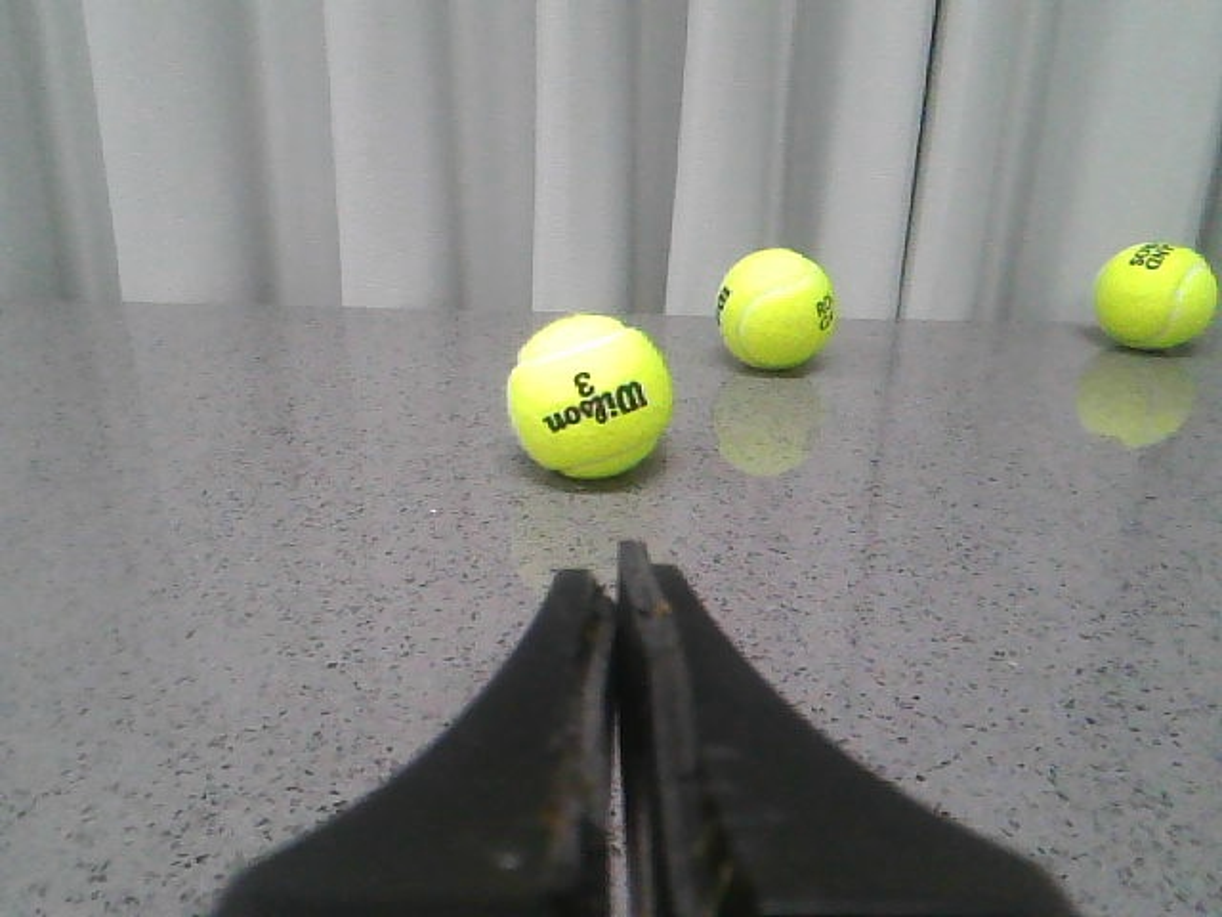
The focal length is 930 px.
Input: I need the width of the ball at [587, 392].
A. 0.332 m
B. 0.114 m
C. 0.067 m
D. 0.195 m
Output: C.
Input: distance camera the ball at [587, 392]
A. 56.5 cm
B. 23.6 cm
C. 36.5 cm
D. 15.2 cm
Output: C.
